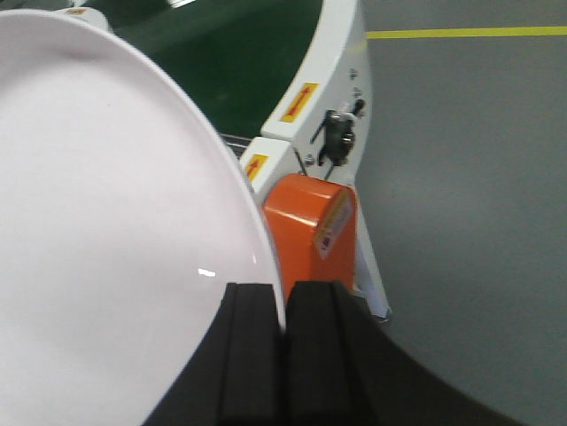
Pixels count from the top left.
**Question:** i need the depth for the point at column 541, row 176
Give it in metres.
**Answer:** 1.394 m

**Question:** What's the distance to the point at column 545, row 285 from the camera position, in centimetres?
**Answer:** 118.3 cm

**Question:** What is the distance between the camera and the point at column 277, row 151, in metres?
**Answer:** 0.625 m

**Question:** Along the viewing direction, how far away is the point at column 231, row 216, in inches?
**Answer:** 5.4 in

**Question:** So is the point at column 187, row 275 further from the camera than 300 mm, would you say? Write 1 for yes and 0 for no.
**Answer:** 0

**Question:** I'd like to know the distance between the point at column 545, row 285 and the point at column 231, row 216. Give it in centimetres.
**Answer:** 129.0 cm

